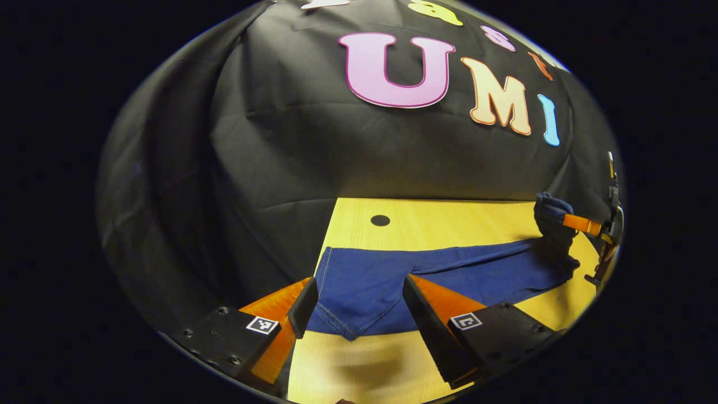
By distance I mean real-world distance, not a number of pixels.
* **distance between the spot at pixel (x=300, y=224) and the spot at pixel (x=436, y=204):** 47.8 cm.
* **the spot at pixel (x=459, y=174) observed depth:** 49.6 cm.
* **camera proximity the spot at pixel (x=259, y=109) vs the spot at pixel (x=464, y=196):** The spot at pixel (x=259, y=109).
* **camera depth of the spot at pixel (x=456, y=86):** 32.1 cm.
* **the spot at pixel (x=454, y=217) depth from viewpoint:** 50.0 cm.
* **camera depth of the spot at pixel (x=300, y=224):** 61.8 cm.
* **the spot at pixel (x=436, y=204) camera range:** 56.0 cm.
